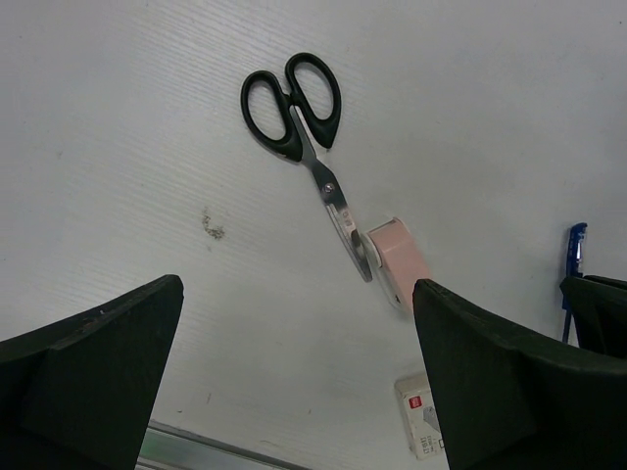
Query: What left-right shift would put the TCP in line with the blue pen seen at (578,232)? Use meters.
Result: 0.204 m right.
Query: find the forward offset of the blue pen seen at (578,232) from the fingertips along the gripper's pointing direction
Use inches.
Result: About 4.0 in.
